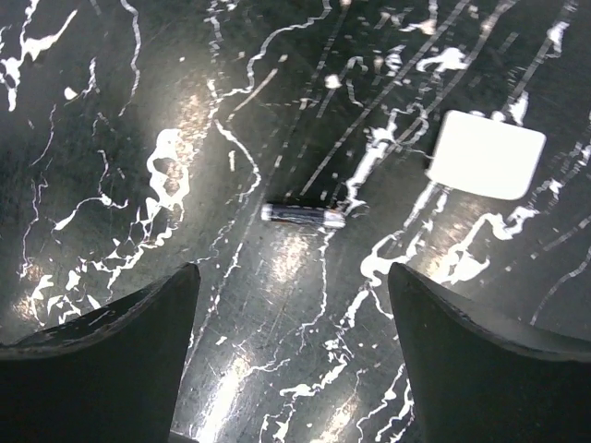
For alignment with the battery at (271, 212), is a left correction of the hand required? (yes/no)
yes

what is distance of the battery to the camera
roughly 19.2 centimeters

